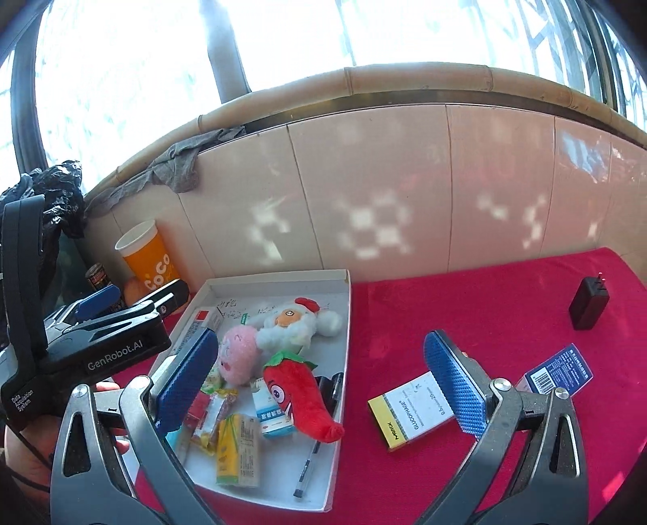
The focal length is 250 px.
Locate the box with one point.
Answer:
(347, 323)

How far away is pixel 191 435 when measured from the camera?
20.7 cm

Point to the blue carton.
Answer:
(559, 370)

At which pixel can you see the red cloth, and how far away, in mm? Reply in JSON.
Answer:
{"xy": [485, 306], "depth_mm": 285}

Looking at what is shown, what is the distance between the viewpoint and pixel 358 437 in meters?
0.199

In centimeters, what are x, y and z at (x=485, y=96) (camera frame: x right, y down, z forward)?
(23.7, -24.2, 23.8)

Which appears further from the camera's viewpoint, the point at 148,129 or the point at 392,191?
the point at 148,129

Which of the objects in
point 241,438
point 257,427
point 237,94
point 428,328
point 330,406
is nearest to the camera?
point 241,438

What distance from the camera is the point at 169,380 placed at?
70 mm

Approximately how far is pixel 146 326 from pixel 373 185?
288 millimetres

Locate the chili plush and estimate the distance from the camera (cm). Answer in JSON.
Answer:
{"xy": [301, 391], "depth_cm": 19.0}

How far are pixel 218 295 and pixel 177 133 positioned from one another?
0.946 ft

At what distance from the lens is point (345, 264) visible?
1.236 ft

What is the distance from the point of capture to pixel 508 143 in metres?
0.236

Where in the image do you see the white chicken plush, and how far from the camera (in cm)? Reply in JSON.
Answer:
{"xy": [299, 323], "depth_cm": 26.2}

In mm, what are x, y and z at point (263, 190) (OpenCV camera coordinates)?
(-78, -100, 323)

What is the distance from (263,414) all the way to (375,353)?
147mm

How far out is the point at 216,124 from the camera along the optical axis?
29.4 cm

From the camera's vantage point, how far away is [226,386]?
27.0 cm

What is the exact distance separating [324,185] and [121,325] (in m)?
0.276

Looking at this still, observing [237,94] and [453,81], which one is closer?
[453,81]

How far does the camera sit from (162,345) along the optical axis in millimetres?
102

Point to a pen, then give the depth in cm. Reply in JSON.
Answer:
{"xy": [307, 471], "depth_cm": 17.5}
